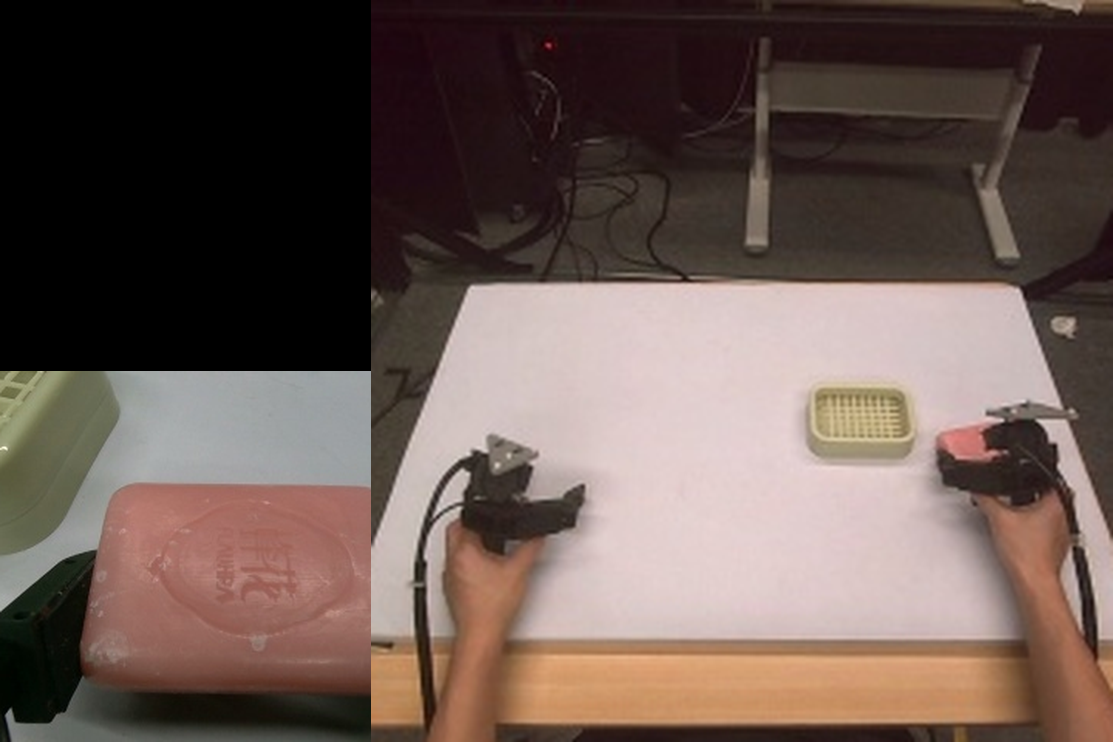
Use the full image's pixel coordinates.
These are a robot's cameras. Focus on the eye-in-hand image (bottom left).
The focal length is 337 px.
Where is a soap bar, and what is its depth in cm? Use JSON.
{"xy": [254, 588], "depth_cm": 6.9}
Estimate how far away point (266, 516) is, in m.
0.077
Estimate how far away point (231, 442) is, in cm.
13.5
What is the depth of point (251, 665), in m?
0.062
